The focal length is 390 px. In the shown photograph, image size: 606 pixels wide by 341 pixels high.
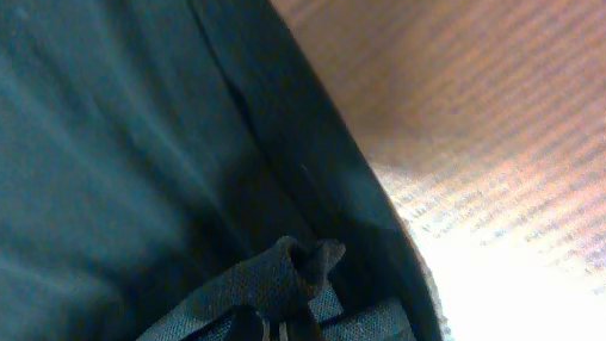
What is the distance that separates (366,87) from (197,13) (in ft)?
0.23

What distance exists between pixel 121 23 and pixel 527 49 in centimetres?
14.4

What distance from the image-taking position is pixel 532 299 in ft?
0.44

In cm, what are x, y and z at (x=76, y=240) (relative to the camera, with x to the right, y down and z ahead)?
(-10.9, 3.4, 17.8)

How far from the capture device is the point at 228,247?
0.517 feet

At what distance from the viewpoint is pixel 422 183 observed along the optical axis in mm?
135

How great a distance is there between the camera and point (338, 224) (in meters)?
0.14

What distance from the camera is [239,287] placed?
93 mm

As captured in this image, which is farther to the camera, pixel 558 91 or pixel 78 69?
pixel 78 69

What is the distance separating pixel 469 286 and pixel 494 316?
0.044 ft

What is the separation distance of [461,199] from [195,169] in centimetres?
9.9

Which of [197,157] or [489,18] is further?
[197,157]

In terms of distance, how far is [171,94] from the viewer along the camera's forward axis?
0.15 meters

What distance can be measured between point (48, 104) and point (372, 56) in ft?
0.47

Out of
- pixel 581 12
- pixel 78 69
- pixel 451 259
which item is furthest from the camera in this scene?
pixel 78 69

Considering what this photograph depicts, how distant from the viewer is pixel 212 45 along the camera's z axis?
0.469ft

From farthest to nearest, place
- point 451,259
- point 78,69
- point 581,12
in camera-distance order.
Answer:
point 78,69, point 451,259, point 581,12

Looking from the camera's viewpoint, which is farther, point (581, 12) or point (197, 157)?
point (197, 157)

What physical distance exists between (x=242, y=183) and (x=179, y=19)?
67mm

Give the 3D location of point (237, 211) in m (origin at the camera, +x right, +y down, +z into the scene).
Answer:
(-0.026, 0.016, 0.152)

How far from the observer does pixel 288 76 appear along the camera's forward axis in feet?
0.45

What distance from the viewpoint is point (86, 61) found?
15.7 centimetres

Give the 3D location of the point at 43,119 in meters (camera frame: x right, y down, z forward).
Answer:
(-0.119, -0.023, 0.169)
